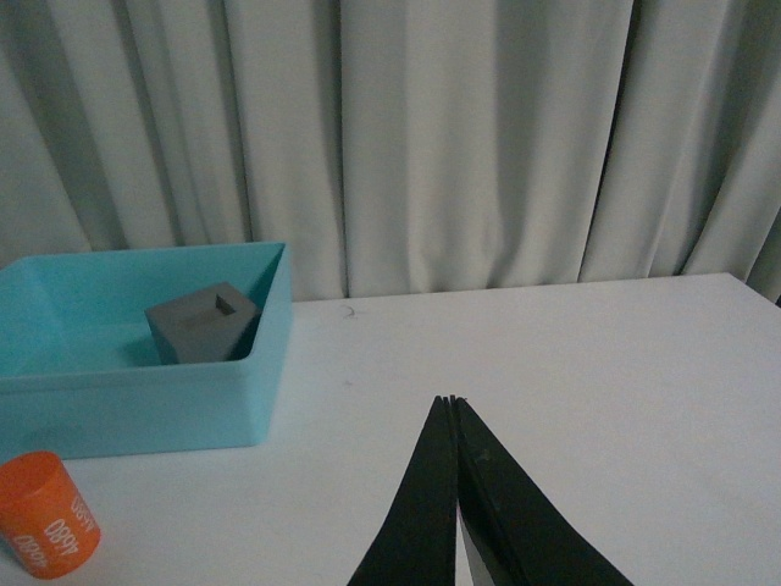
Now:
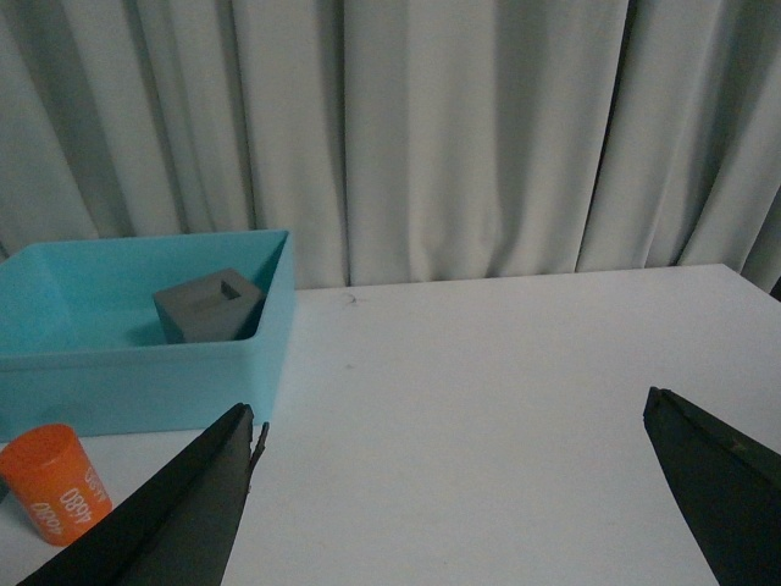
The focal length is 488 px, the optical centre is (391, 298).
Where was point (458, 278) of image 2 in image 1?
[458, 289]
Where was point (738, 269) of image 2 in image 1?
[744, 278]
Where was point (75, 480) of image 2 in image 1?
[60, 511]
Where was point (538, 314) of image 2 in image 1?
[541, 326]
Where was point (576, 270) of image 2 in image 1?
[579, 280]
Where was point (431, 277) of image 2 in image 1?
[431, 288]
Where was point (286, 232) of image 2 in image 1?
[282, 244]
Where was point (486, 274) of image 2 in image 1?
[487, 284]
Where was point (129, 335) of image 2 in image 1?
[121, 351]
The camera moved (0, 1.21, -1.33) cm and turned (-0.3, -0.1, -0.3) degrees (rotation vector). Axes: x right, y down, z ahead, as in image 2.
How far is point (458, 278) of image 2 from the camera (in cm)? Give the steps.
Same point in image 1: (458, 289)
Lens distortion: small
Corrected for the turn = (458, 289) rotated by (0.3, 0.1, 0.3) degrees = (459, 287)
Disparity in y = 287 - 278 = 9 px, too small to triangulate
Depth ≈ 68.7 cm
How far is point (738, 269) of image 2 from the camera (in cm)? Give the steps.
Same point in image 1: (744, 278)
Lens distortion: small
Corrected for the turn = (744, 278) rotated by (0.3, 0.1, 0.3) degrees = (745, 277)
Disparity in y = 277 - 269 = 8 px, too small to triangulate
Depth ≈ 69.8 cm
